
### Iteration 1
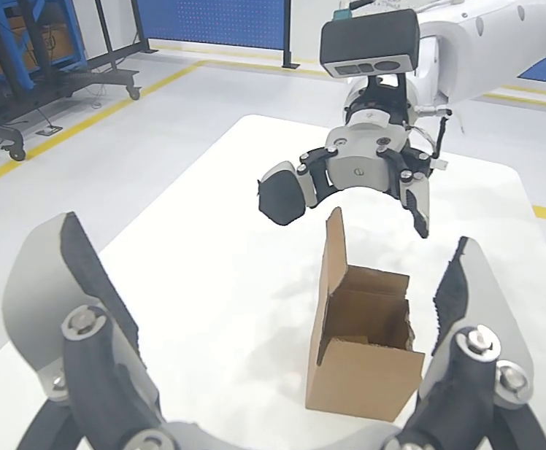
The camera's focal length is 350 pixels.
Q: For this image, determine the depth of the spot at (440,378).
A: 8 centimeters.
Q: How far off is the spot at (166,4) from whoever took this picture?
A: 318 centimeters.

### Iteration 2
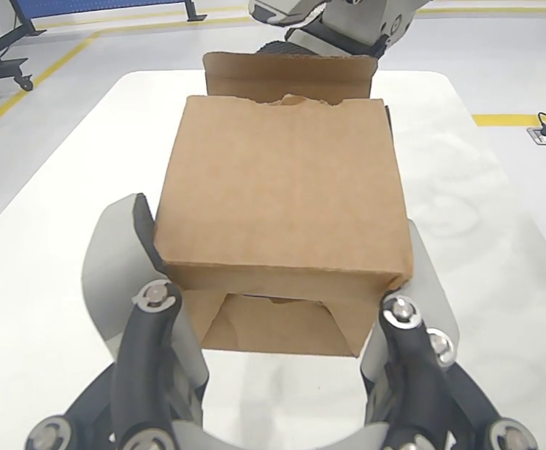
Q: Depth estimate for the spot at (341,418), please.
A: 24 centimeters.
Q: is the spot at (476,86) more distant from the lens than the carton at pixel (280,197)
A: Yes.
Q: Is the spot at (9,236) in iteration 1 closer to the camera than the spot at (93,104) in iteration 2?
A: Yes.

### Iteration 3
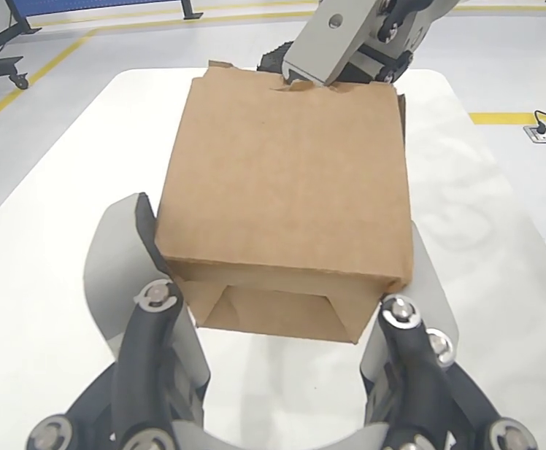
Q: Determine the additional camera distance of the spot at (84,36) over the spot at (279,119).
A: 262 centimeters.
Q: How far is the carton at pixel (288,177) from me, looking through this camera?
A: 11 centimeters.
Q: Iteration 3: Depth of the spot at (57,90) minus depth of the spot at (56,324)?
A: 177 centimeters.
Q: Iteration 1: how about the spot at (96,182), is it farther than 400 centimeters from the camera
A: No.
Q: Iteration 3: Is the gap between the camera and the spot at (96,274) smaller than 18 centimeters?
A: Yes.
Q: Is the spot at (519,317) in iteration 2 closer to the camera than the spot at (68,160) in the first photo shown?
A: Yes.
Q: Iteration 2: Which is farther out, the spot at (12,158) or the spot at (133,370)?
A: The spot at (12,158).
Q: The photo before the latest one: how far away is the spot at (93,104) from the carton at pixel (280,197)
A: 218 centimeters.
